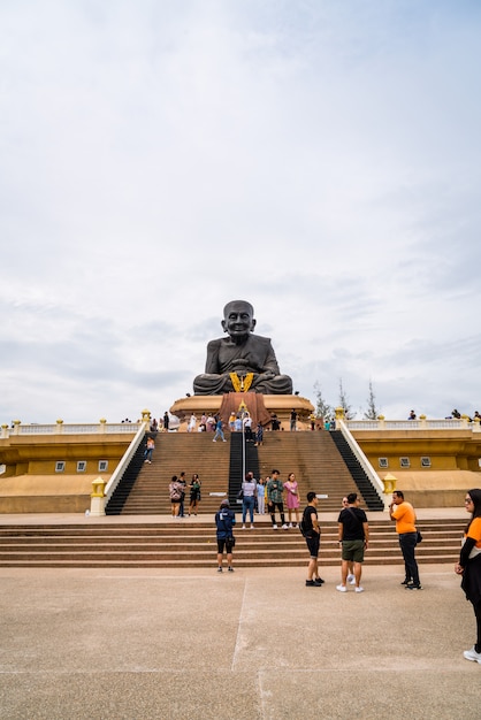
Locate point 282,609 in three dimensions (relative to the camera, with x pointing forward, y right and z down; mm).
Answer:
(6020, 508, 3014)

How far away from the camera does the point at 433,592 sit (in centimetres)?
682

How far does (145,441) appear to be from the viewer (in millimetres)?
19500

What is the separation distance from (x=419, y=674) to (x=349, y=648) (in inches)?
30.7

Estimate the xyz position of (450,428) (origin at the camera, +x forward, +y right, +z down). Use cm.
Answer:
(1970, 832, 271)

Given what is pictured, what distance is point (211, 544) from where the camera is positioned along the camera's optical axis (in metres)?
10.1

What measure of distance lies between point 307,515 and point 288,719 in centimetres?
420

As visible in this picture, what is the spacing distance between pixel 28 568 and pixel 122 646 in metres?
5.89

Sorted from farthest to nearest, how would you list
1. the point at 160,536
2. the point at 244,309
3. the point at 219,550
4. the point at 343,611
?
the point at 244,309 > the point at 160,536 > the point at 219,550 > the point at 343,611

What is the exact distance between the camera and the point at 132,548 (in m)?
10.2

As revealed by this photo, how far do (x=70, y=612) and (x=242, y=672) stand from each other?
2870 millimetres

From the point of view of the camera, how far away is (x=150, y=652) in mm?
4453

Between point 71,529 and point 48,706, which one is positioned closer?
point 48,706

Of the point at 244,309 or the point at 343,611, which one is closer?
the point at 343,611

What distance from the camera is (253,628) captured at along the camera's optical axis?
17.0ft

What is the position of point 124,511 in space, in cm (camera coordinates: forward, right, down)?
(1447, -336, 440)

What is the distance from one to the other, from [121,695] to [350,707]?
63.8 inches

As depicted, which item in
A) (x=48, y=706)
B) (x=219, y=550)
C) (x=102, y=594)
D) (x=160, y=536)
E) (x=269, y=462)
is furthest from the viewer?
(x=269, y=462)

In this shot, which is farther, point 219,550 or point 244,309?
point 244,309

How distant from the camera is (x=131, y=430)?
20141 millimetres

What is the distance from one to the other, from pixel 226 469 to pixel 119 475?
3517mm

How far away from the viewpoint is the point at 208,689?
12.1 ft

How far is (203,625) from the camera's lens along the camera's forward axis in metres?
5.33
